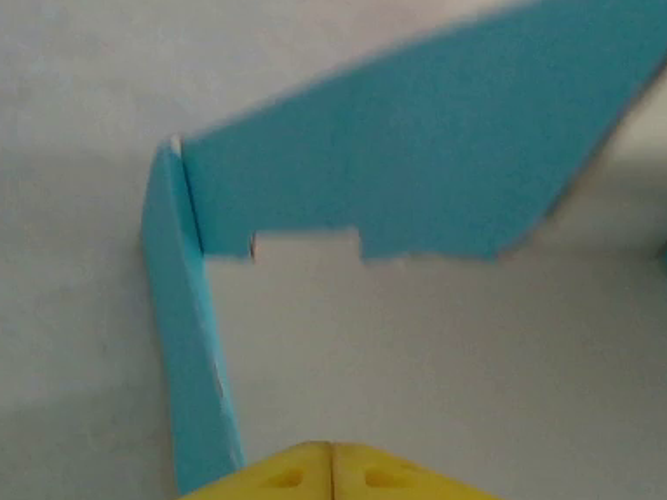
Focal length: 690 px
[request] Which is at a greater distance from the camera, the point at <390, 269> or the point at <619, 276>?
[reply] point at <619, 276>
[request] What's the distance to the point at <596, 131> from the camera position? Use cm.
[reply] 6.6
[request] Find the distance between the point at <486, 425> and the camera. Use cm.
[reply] 17.1
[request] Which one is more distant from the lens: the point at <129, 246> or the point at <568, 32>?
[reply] point at <129, 246>
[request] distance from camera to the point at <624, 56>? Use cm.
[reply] 6.3
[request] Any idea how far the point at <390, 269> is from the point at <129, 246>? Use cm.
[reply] 7.2
